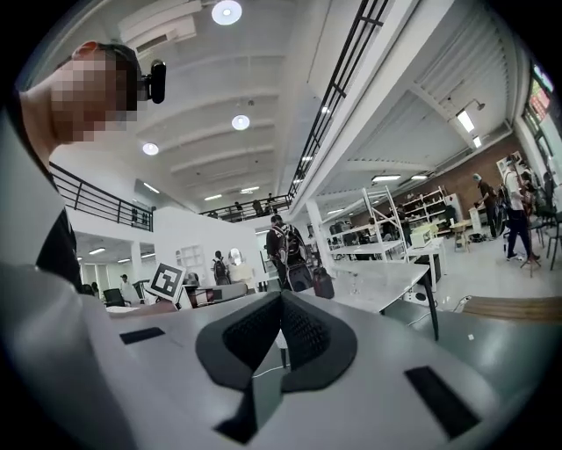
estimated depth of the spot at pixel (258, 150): 20 ft
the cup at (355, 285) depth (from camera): 3 ft
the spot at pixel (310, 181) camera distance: 11 ft
